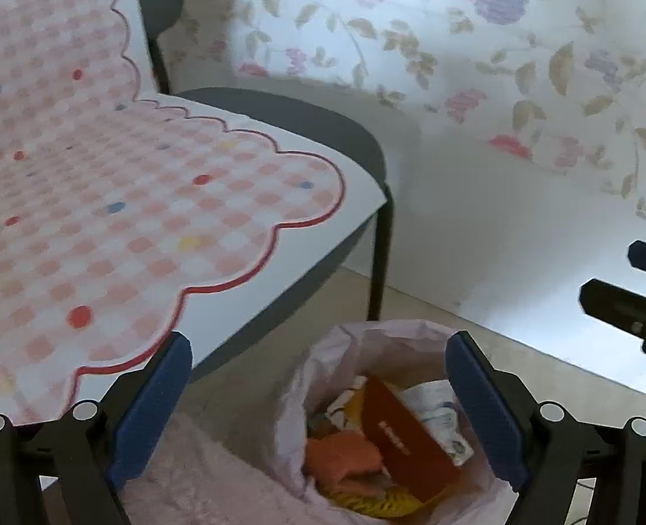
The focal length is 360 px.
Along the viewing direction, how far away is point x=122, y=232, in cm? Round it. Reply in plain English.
Point x=122, y=232 lies at roughly 22cm from the camera.
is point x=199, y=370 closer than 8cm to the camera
no
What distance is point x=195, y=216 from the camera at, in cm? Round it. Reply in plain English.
Along the camera's viewing axis, point x=195, y=216 is 24cm out.
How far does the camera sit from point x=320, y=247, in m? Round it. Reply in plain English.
From the lens, point x=320, y=247 is about 0.24m away.
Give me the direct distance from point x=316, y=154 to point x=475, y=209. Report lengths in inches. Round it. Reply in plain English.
The vector from point x=316, y=154 to point x=475, y=209 has a length of 16in.
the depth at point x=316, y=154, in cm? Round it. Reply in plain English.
Looking through the camera, point x=316, y=154 is about 30cm away.
